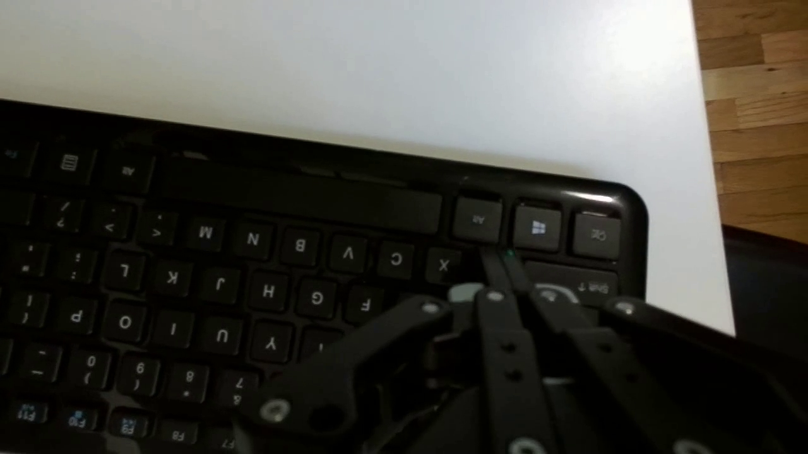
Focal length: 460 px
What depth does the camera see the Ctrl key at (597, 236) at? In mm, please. Roughly 182 millimeters.
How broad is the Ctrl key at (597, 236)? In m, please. 0.019 meters or so.
